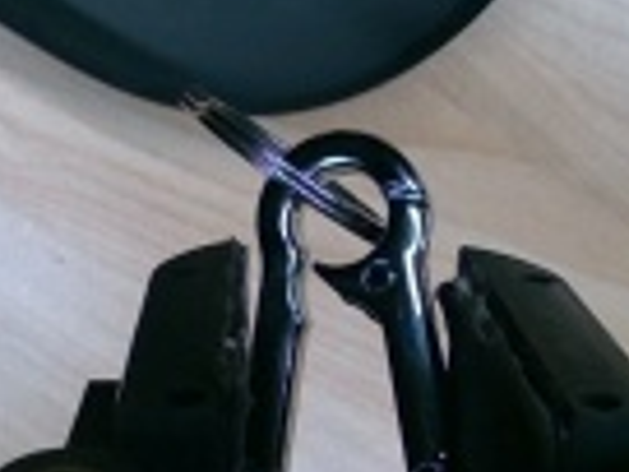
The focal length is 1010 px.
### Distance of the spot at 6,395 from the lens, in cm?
27.9 centimetres

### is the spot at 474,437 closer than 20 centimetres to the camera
yes

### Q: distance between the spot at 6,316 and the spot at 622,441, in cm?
22.7 centimetres

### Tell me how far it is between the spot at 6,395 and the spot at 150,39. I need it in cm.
10.7 centimetres

